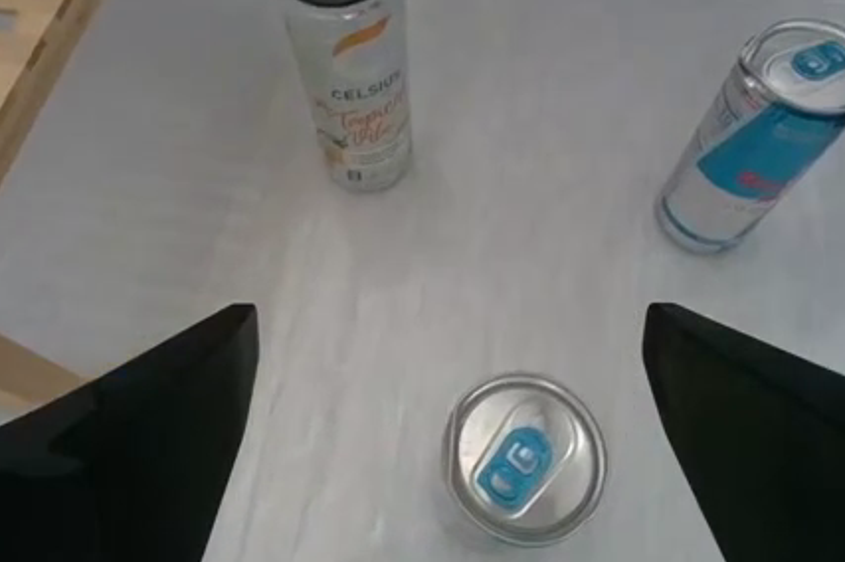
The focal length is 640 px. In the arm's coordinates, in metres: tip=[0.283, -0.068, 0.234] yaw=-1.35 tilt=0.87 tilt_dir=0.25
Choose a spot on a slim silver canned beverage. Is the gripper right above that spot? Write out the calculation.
Slim silver canned beverage: at (800, 90)
Going straight down, the gripper lands at: (422, 499)
Error right in the picture ≈ 0.155 m
Error up in the picture ≈ 0.136 m
Picture right, in the arm's axes = (cos(yaw), sin(yaw)) = (cos(-1.35), sin(-1.35)) = (0.219, -0.976)
Picture up, in the arm's axes = (-sin(yaw), cos(yaw)) = (0.976, 0.219)
Move = error right * picture right + error up * picture up = 0.155 * (0.219, -0.976) + 0.136 * (0.976, 0.219) = (0.167, -0.121) m
New position = tip + move = (0.283, -0.068) + (0.167, -0.121) = (0.450, -0.189) m
Distance to move = sqrt(0.167^2 + (-0.121)^2) = 0.206 m
Lined up (within 0.02 m)? 0.206 >= 0.02, so no
